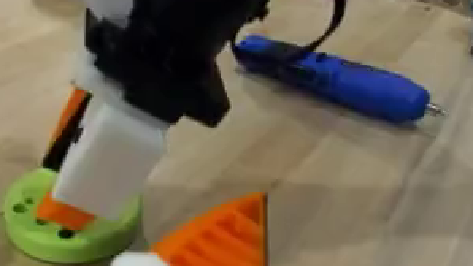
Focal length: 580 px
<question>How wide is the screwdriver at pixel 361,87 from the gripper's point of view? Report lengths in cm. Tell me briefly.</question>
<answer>Just about 4.3 centimeters.</answer>
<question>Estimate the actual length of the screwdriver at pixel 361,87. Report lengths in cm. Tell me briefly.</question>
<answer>23.0 centimeters end to end.</answer>
